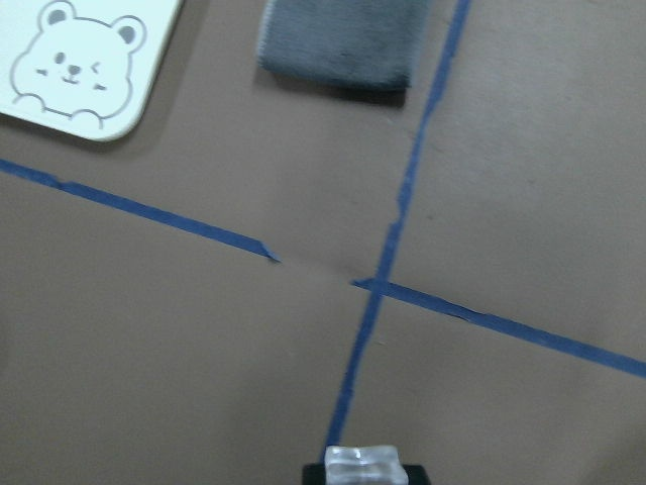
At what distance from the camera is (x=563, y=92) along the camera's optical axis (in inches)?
13.18

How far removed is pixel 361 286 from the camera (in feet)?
1.092

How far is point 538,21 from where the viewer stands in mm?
344

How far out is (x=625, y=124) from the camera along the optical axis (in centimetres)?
32.6

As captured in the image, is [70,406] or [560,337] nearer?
[560,337]

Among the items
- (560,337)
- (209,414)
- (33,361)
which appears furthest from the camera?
(33,361)

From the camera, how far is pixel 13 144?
0.382m

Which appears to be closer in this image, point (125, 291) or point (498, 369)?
point (498, 369)

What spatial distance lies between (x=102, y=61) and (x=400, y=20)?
241mm

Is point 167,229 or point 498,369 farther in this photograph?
point 167,229

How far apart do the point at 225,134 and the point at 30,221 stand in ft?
0.562

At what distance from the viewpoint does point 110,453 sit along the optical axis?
33.8 centimetres

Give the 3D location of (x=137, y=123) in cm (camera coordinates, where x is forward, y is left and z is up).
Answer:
(37.1, 14.8, 9.3)

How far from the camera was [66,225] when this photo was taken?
0.367m

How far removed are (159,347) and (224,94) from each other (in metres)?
0.199

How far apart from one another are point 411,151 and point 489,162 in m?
0.056

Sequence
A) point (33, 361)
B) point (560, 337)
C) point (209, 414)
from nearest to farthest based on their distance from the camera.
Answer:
1. point (560, 337)
2. point (209, 414)
3. point (33, 361)

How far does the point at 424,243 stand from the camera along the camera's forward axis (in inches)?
13.06

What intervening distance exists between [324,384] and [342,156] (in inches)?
6.52

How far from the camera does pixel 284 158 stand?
353 mm

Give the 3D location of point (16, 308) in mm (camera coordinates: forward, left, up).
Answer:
(362, 239, -53)

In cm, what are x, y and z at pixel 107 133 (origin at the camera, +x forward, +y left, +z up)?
(36.9, 17.1, 8.5)

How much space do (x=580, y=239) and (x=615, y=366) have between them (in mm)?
86
